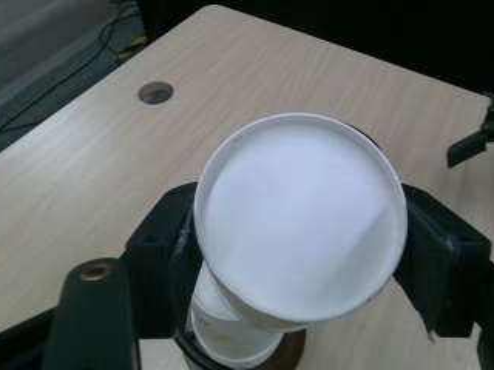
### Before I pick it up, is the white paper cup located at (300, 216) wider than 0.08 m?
No.

